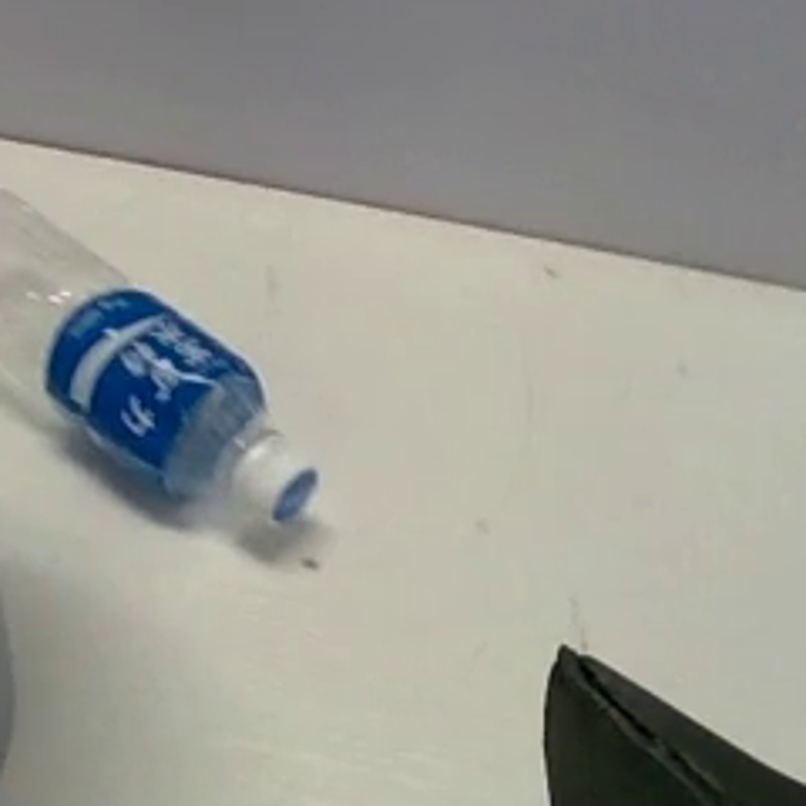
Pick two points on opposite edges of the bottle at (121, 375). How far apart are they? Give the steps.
Actual span ≈ 5.8 cm
Opposite edges: (85, 427), (169, 309)
Span in the image = √((169 - 85)² + (427 - 309)²) = 145 px
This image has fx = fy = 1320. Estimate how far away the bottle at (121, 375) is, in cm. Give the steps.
Distance = focal length · actual span / span in the image = 1320 · 5.8 / 145 = 52.8 cm
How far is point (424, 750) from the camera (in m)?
0.483
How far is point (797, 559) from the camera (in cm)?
53.1
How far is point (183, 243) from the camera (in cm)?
64.3
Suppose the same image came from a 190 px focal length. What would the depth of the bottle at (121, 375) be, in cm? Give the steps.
Distance = focal length · actual span / span in the image = 190 · 5.8 / 145 = 7.6 cm
